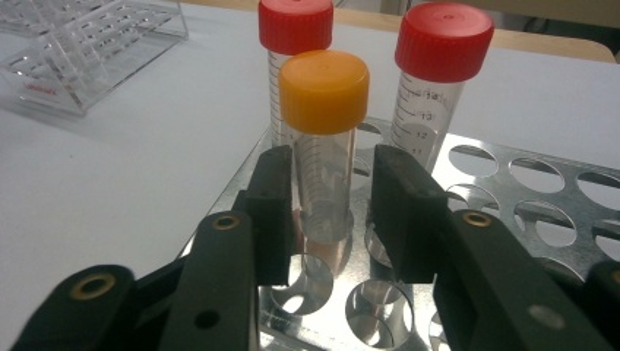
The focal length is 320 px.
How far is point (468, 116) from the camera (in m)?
0.263
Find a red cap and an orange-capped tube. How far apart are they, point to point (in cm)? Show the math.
Red cap: at (446, 29), depth ≈ 7.0 cm
Orange-capped tube: at (323, 75), depth ≈ 6.2 cm
Gap across the image ≈ 3.0 cm
Depth gap = 7.0 - 6.2 = 0.8 cm
Total distance = √(gap across the image² + depth gap²) = √(3.0² + 0.8²) = 3.1 cm
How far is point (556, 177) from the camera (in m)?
0.125
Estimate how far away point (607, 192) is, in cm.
20.7
